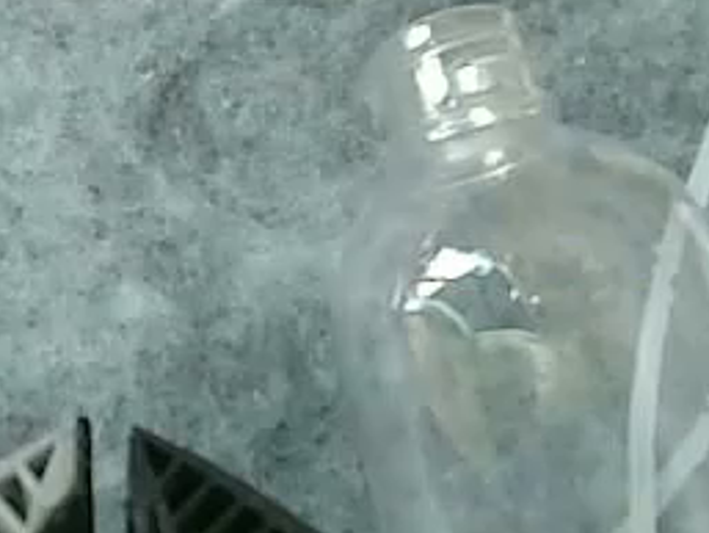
[request] From the camera, how far is the spot at (431, 249)? Report lengths in metres. Reply in plain English.
[reply] The depth of the spot at (431, 249) is 0.157 meters.
[request] Is the spot at (484, 515) more than 0.2 meters from where the picture was taken? Reply YES or NO.
[reply] NO.
[request] Determine whether the spot at (365, 393) is positioned at a distance of less than 0.3 meters from the camera. Reply YES or NO.
[reply] YES.
